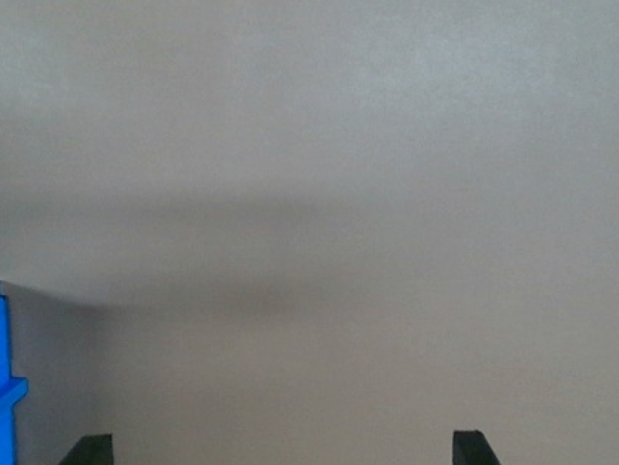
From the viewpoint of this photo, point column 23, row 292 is 65 centimeters away.
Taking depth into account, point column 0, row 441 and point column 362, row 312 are 43 centimeters apart.
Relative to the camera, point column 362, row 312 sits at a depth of 62 centimeters.
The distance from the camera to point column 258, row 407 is 65 centimeters.
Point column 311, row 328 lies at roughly 63 centimeters from the camera.
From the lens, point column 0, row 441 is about 65 centimeters away.
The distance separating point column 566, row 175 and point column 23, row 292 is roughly 60 centimeters.
